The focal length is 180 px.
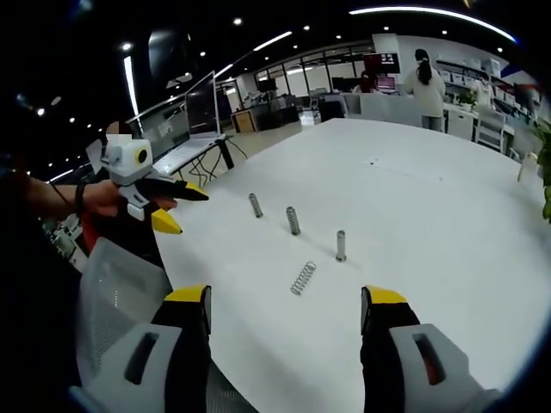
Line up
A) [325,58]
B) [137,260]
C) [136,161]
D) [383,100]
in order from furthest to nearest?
[325,58]
[383,100]
[137,260]
[136,161]

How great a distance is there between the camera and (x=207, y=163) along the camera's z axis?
3243 mm

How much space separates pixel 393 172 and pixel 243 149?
3561mm

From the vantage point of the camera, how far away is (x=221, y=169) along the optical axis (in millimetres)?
2893

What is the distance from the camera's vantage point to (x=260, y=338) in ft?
0.643

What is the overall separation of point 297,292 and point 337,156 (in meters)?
0.481

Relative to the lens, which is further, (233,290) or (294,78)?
(294,78)

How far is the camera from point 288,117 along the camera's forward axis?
479.8cm

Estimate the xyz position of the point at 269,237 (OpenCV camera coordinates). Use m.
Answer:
(-0.026, 0.052, 0.349)

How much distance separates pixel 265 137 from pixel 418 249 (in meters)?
4.220

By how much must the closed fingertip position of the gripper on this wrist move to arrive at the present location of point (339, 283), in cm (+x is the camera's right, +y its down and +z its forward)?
(7.7, 4.4, 11.2)

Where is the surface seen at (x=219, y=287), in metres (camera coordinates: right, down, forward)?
(-0.106, 0.132, 0.276)

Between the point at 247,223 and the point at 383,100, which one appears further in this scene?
the point at 383,100

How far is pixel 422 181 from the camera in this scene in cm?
36.7

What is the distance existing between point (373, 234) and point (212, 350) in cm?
31.9

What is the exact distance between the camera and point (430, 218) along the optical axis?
0.897 feet

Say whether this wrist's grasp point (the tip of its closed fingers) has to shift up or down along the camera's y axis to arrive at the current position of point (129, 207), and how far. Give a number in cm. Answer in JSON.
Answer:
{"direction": "up", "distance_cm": 6.5}

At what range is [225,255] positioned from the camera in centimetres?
33.5

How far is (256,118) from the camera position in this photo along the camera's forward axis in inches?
181.59

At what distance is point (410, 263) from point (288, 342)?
210 mm

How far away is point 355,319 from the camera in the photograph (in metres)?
0.187

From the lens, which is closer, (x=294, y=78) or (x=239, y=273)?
(x=239, y=273)

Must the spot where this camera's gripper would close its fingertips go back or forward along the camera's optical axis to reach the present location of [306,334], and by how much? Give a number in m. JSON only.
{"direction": "forward", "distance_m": 0.064}

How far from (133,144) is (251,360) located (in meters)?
0.353

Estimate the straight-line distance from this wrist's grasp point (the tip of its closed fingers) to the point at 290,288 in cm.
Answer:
13.7

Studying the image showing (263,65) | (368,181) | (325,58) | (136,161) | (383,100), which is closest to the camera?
(136,161)

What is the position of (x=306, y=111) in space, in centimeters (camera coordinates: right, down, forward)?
(71.5, -302.7, 497.7)
